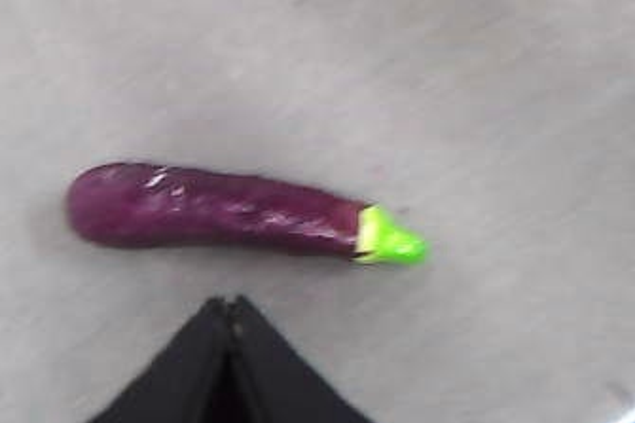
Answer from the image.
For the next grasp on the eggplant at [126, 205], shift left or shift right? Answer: left
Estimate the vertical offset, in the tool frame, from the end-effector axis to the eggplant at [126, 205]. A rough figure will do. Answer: down 0.09 m
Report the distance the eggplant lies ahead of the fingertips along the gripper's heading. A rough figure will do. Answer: 0.25 m
